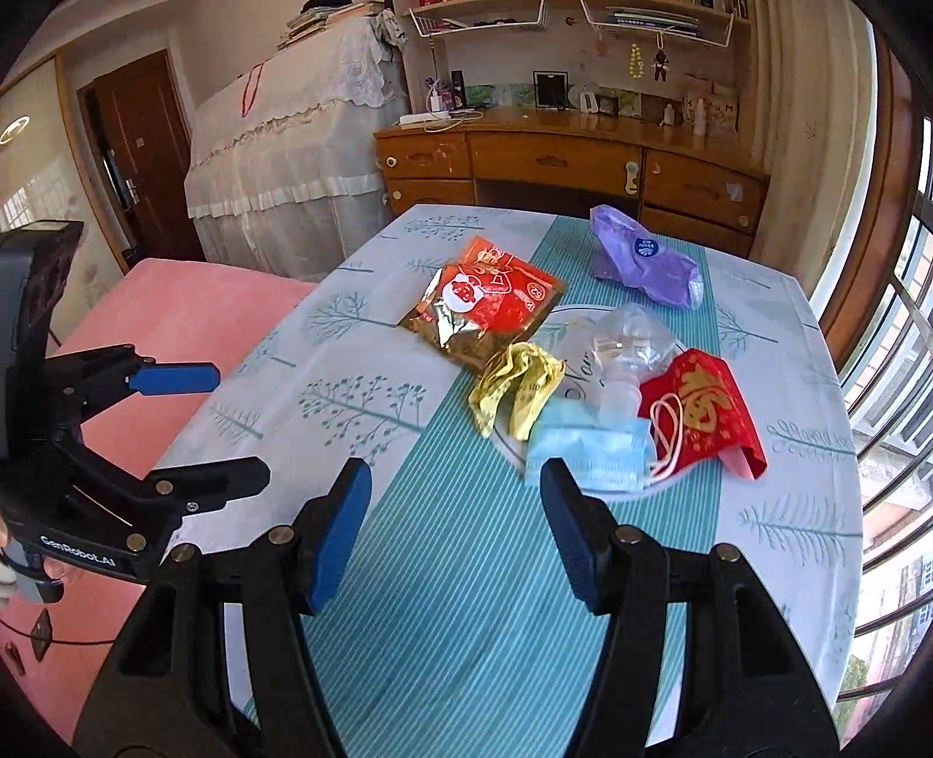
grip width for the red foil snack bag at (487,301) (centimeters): 10.7
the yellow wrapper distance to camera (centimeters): 24.9
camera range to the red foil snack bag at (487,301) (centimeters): 33.9
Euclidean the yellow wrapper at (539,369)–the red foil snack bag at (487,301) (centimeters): 11.5
